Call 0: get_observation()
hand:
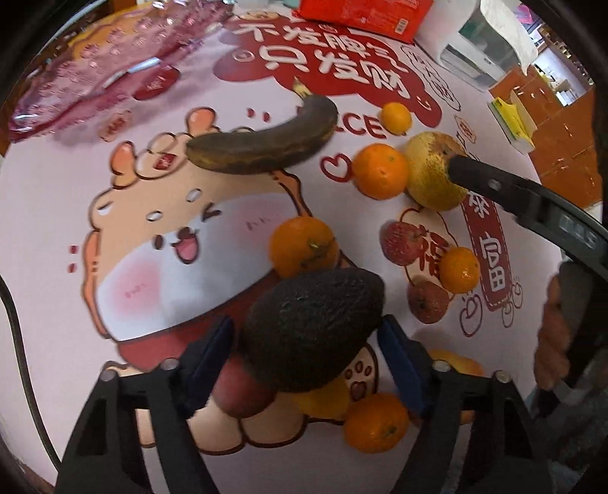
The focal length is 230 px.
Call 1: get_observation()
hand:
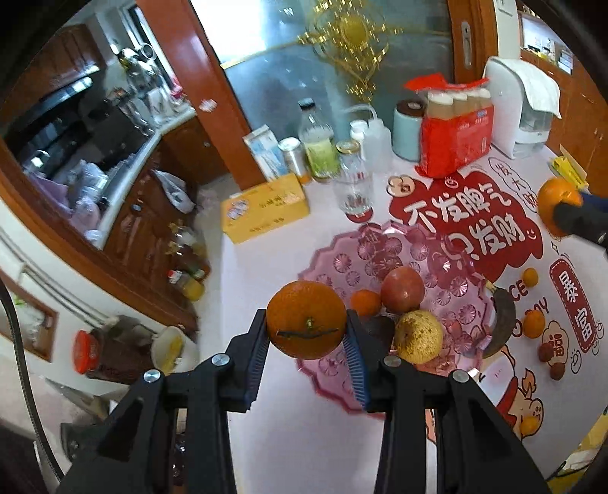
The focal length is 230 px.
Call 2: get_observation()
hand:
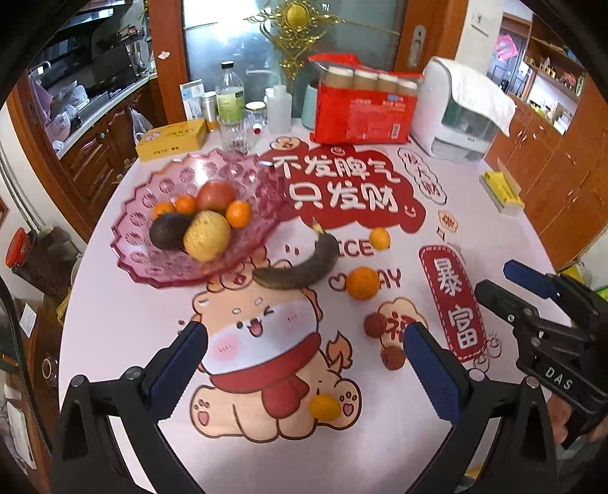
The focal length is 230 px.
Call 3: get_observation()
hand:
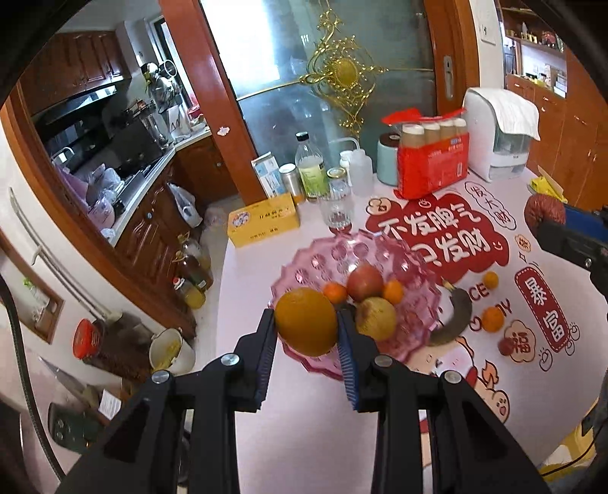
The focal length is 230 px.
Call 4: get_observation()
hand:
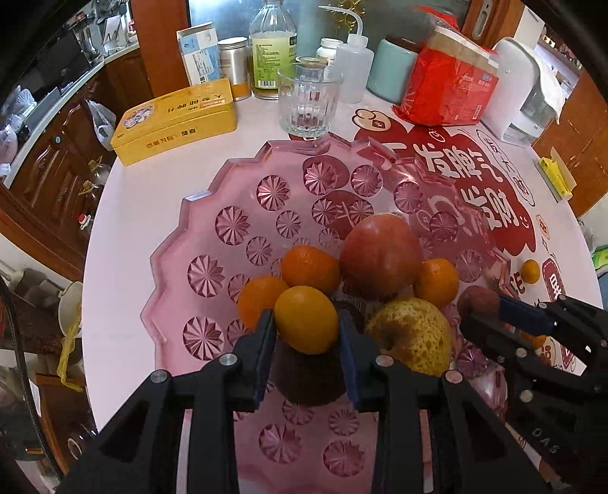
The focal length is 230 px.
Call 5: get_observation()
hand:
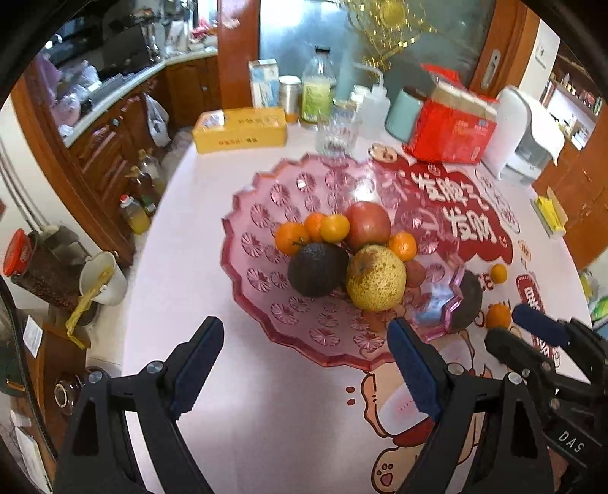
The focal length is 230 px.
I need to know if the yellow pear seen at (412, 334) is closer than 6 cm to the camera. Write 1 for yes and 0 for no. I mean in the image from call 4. 0
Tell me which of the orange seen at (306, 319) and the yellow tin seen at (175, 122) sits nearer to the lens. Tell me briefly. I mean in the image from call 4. Closer: the orange
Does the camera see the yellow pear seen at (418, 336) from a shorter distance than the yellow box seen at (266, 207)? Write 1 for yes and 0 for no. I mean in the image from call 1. 1
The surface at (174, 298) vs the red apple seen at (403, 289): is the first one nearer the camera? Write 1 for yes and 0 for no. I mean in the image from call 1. 0
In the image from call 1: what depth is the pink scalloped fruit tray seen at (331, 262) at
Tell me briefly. About 35.0 cm from the camera.
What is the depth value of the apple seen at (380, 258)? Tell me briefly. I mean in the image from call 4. Maybe 14.8 cm.
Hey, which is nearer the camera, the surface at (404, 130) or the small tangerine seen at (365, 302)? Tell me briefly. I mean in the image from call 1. Closer: the small tangerine seen at (365, 302)
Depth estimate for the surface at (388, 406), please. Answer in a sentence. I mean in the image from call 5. I'd say 20.8 cm.
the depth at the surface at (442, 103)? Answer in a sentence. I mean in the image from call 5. It's 33.1 cm away.
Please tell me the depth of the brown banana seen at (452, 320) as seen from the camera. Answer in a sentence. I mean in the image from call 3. The camera is 32.5 cm from the brown banana seen at (452, 320).
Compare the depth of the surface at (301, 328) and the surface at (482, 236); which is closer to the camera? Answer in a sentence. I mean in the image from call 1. The surface at (301, 328) is in front.
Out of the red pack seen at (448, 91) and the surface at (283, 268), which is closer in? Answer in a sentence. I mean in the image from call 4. It's the surface at (283, 268).
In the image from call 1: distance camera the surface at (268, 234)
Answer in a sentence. It's about 48.7 cm away.
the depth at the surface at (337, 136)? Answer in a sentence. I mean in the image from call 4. It's about 18.2 cm away.
